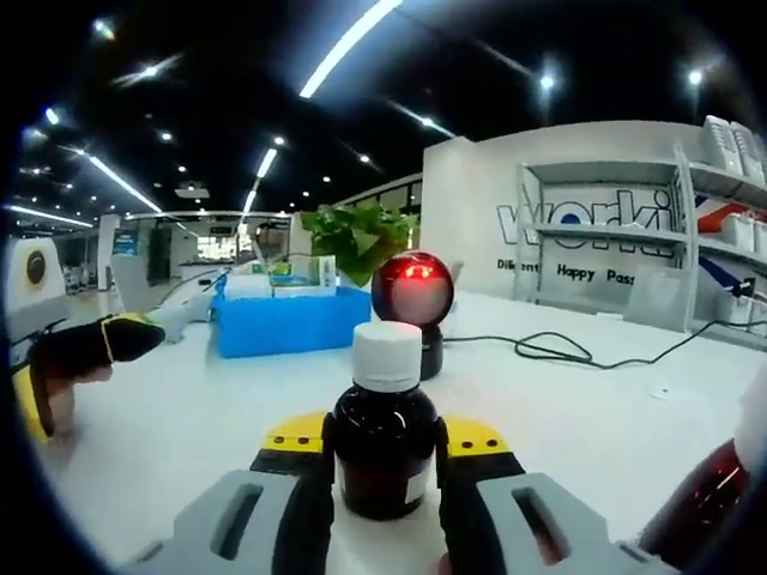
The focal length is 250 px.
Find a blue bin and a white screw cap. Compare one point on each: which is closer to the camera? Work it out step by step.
Blue bin: pixel (267, 326), depth ≈ 29.4 cm
White screw cap: pixel (387, 346), depth ≈ 9.1 cm
Compare the depths: 9.1 < 29.4
Closer to the camera: white screw cap
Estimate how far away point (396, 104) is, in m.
2.36
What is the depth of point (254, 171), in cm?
410.7
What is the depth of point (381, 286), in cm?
26.2
